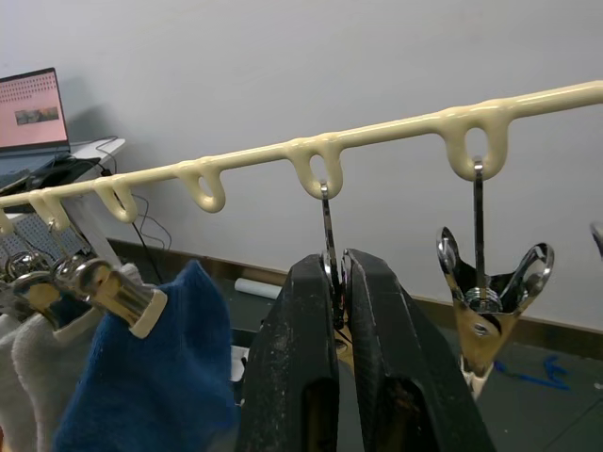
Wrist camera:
Input: Tell me the distance from the viewpoint to the point at [109, 400]. (in inches) Format: JSON
Output: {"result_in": 6.4}
Input: Report the depth value at the point at [418, 329]. (in inches) Format: JSON
Output: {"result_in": 2.7}
Input: Estimate how far the point at [488, 123] lies from the point at [480, 109] in the physical scene. (in inches) Format: JSON
Output: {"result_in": 0.2}
Input: Depth estimate for the point at [480, 109], please. (in inches) Format: JSON
Output: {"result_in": 3.9}
Input: The point at [59, 278]: how much farther than the point at [488, 123]? (in inches) Format: JSON
Output: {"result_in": 1.6}
Input: The point at [254, 369] — depth? (in inches) Format: JSON
Output: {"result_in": 2.5}
Input: Tell me the distance from the camera to the point at [134, 438]. (in inches) Format: JSON
Output: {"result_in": 6.6}
